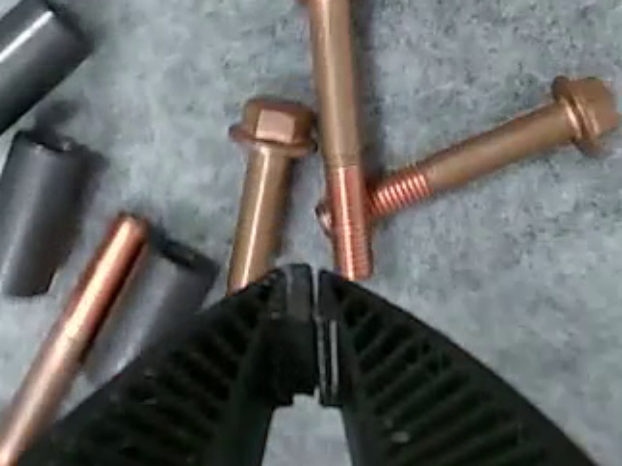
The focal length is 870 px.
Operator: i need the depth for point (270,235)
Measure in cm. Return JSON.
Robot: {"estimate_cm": 20.5}
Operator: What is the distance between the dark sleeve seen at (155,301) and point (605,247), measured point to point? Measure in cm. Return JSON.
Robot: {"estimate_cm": 11.2}
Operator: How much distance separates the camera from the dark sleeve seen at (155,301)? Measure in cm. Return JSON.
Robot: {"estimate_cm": 20.5}
